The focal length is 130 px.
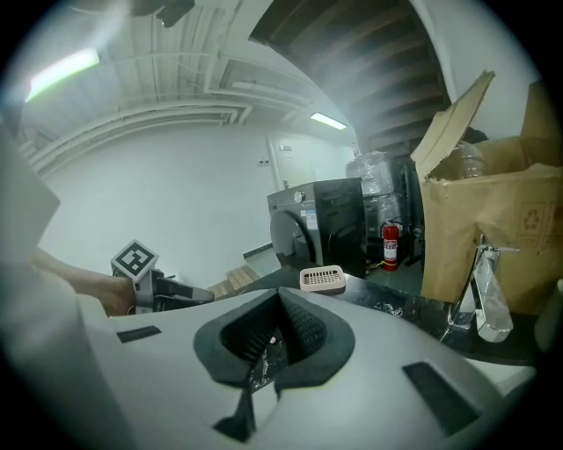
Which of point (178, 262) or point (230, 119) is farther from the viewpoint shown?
point (230, 119)

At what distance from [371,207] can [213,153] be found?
2156 millimetres

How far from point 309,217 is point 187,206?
1648mm

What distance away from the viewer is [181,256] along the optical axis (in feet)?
5.025

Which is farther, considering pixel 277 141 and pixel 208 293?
pixel 277 141

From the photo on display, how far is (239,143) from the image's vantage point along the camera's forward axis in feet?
6.400

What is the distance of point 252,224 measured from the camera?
2110 millimetres

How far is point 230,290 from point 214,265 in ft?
1.527

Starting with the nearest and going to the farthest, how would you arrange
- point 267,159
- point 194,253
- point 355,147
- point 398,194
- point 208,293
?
point 208,293 < point 398,194 < point 355,147 < point 194,253 < point 267,159

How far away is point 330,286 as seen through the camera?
1.020 feet

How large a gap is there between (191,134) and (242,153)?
837 mm

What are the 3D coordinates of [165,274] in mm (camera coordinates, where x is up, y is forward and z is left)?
(-715, 1396, 1509)

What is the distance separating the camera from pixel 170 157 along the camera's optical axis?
1.411 m

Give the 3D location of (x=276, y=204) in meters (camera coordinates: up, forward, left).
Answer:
(0.129, 0.988, 0.014)

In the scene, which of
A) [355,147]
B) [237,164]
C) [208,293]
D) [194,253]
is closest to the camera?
[208,293]

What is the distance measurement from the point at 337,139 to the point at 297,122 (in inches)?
67.48

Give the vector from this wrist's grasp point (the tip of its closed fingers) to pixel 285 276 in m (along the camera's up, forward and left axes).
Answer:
(-0.130, 0.316, -0.030)

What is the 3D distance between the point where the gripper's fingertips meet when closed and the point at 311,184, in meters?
0.616

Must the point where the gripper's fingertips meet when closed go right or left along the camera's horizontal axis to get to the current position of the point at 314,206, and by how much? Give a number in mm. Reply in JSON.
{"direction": "right", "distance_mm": 190}

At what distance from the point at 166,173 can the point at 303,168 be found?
241.6 centimetres

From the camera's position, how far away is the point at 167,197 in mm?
1430

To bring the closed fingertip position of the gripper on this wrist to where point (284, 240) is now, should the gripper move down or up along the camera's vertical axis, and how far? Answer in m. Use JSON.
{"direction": "down", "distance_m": 0.082}

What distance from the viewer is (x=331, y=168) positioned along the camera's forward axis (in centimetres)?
318.2

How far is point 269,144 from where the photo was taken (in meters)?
2.232

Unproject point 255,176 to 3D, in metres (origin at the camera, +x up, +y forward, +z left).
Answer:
(0.749, 2.117, 0.380)

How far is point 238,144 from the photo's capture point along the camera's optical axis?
6.386 ft
